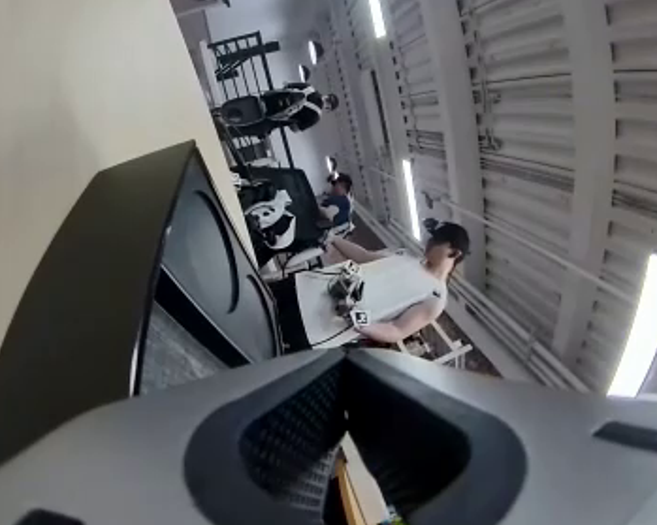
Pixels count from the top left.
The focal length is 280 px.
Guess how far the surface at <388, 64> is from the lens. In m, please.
3.61 meters

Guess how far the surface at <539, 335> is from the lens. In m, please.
2.81 meters

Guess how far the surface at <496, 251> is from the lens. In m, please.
3.18 meters

